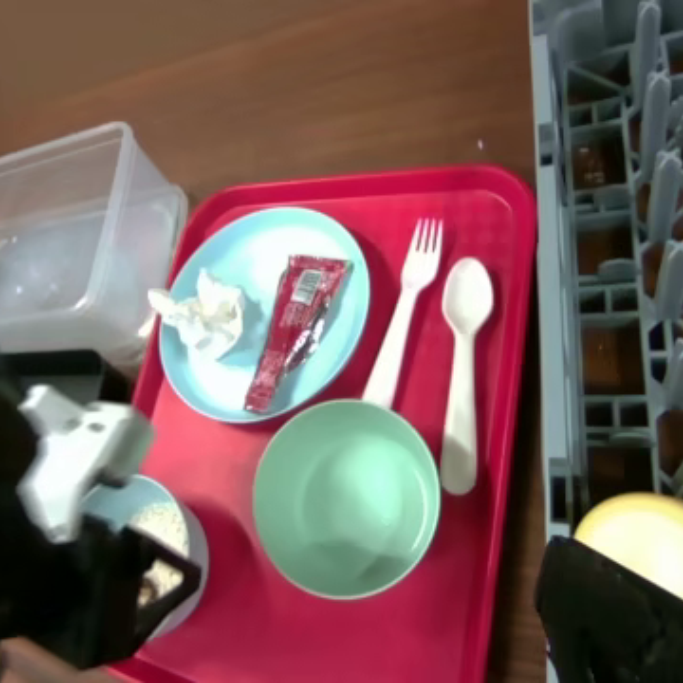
How much more forward travel do the fingers need to be level with the red tray at (262,634) (centimetres)?
22.1 cm.

How far do I shift left or right to line up with the red tray at (262,634) (centimetres)?
Right by 0.4 cm.

Along the gripper's axis, how far is the white plastic fork at (422,262) ahead of the jaws (centimetres)?
36.3 cm.

